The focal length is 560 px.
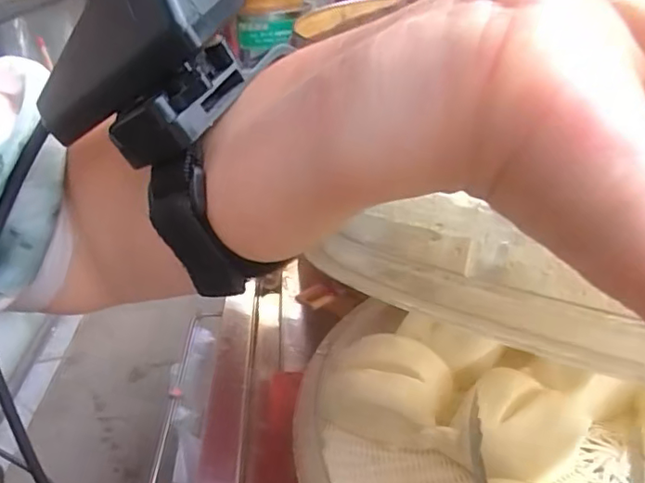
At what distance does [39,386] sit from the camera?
6.092ft

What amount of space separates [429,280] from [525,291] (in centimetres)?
4.3

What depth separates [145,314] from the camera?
216.3cm

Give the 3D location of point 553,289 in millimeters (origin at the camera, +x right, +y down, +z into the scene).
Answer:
(85, 20, 223)

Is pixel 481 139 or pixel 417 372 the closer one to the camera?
pixel 481 139

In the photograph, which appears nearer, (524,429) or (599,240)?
(599,240)

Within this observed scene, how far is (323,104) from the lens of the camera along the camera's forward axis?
0.479 ft

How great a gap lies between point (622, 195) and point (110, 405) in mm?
1815

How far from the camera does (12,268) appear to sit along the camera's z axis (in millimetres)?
214

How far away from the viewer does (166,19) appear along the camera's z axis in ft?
0.484

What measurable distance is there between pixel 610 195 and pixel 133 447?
66.44 inches

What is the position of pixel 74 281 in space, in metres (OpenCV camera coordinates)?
(-0.115, 0.019, 0.250)

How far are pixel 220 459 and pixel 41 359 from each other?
1.279 metres

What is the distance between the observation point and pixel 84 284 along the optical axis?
0.252 metres

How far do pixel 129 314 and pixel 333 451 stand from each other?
1.896 m

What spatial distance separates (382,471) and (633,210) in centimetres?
38.5

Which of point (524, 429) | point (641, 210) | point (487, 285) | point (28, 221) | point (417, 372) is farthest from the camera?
point (417, 372)

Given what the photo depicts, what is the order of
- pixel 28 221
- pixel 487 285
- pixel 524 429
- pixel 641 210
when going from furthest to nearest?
pixel 524 429
pixel 487 285
pixel 28 221
pixel 641 210

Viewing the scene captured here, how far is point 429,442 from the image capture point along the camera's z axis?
0.453 metres

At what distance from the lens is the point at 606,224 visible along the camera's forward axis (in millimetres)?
123

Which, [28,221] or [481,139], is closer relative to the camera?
[481,139]

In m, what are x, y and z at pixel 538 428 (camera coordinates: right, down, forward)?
(0.158, 0.140, 0.421)

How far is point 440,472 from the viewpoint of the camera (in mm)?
451
